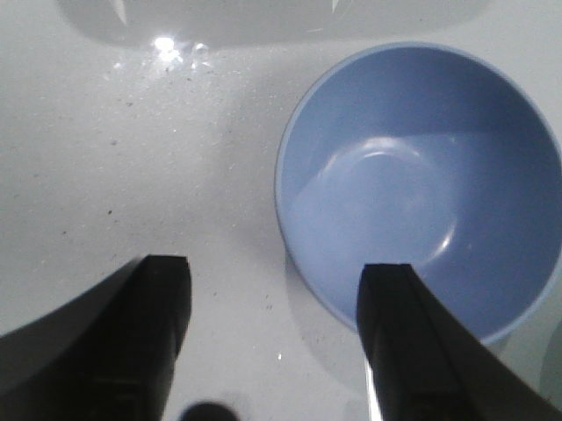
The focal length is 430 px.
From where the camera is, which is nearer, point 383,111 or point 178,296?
point 178,296

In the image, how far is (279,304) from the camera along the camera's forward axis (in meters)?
0.23

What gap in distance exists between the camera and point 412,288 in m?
0.10

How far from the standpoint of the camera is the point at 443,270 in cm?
23.5

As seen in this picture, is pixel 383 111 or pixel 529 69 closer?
pixel 383 111

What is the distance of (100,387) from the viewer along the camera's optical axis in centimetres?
7.3

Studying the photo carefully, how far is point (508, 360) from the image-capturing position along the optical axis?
243 mm

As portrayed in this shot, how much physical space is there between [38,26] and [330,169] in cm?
18.3

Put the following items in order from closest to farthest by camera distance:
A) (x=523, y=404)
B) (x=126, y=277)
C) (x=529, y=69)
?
(x=523, y=404) < (x=126, y=277) < (x=529, y=69)

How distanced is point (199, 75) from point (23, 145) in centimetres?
10.1

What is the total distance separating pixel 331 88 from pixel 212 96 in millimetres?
77

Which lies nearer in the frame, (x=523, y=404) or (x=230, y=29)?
(x=523, y=404)

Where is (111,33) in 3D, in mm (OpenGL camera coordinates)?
(-97, 90, -247)

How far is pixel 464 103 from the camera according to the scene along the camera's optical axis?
0.748 feet

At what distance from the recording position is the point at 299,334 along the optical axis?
0.756 feet

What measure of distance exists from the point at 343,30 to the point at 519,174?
13.0 centimetres

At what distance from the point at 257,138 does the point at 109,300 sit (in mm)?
169

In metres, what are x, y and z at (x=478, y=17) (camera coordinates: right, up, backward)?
(0.126, 0.111, -0.278)

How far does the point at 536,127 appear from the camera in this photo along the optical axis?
0.687ft

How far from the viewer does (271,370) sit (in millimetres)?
225

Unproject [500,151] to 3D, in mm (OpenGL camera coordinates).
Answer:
(114, 21, -225)

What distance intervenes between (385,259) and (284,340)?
0.07 m

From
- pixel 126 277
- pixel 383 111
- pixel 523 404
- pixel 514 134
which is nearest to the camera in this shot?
pixel 523 404
